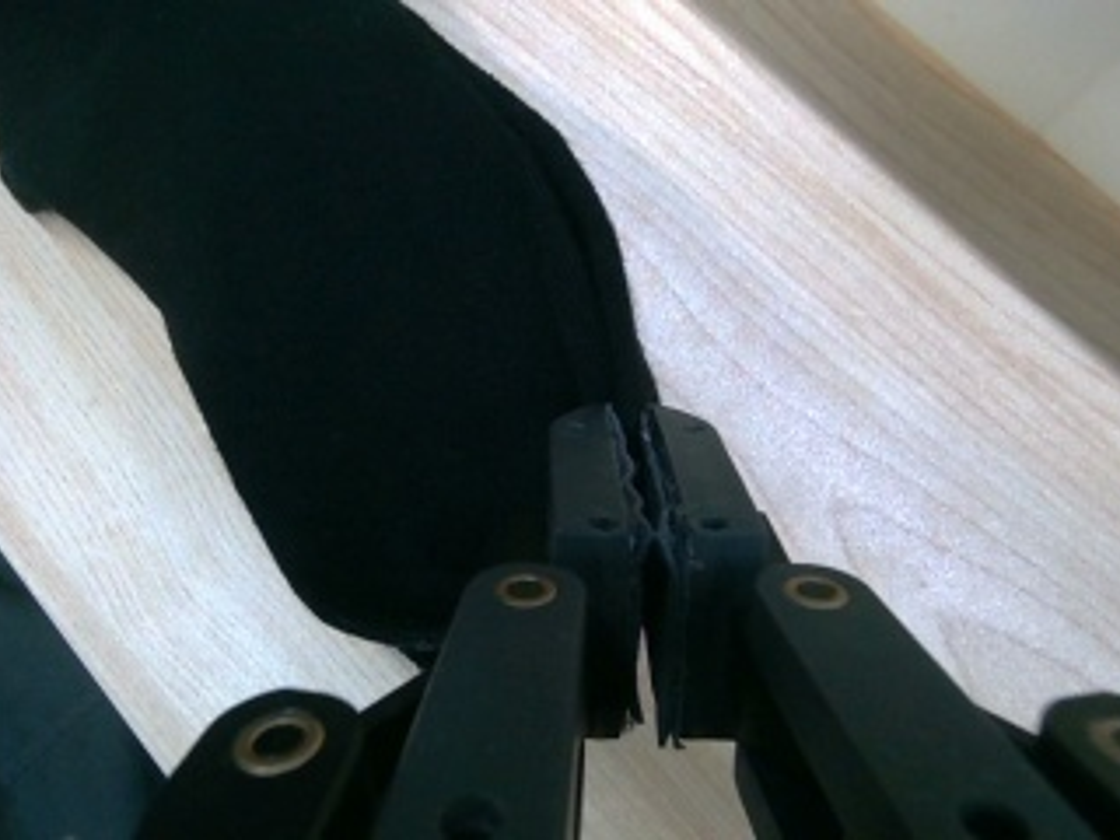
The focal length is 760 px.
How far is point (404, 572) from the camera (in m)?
0.137
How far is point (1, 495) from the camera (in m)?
0.165
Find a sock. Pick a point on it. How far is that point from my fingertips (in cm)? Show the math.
Where the fingertips would meet: at (622, 463), depth ≈ 11.2 cm
Sock: at (348, 264), depth ≈ 15.0 cm
Forward = object depth - fingertip depth = 15.0 - 11.2 = 3.8 cm
Right of the fingertips ≈ -5.1 cm
Down from the fingertips ≈ -3.7 cm
Distance = √(forward² + right² + down²) = √(3.8² + (-5.1)² + (-3.7)²) = 7.4 cm
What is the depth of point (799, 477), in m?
0.145
